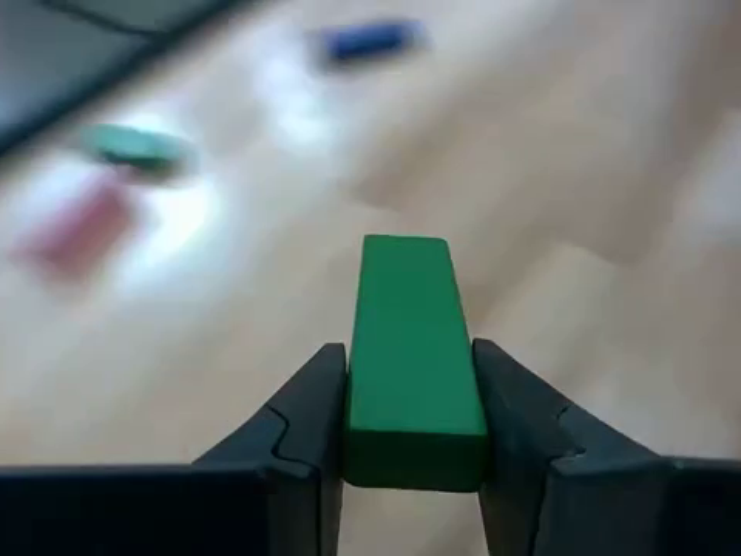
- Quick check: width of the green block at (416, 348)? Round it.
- 2 centimeters.
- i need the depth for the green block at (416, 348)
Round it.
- 10 centimeters.
